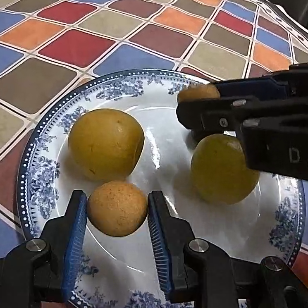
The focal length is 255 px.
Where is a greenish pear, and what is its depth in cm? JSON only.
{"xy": [221, 169], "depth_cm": 14.2}
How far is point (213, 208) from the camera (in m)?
0.164
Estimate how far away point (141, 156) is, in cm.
18.8
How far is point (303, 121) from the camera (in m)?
0.070
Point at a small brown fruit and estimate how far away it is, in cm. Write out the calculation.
Pixel: (118, 213)
Edges: (87, 208), (147, 208)
Apparent size = 147 − 87 = 60 px
Real size ≈ 2.6 cm
Depth = focal length × real size ÷ apparent size = 255 × 2.6 ÷ 60 = 11.1 cm
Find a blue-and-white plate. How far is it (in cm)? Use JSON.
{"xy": [37, 180], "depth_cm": 16.1}
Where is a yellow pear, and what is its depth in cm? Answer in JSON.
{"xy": [106, 142], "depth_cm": 14.6}
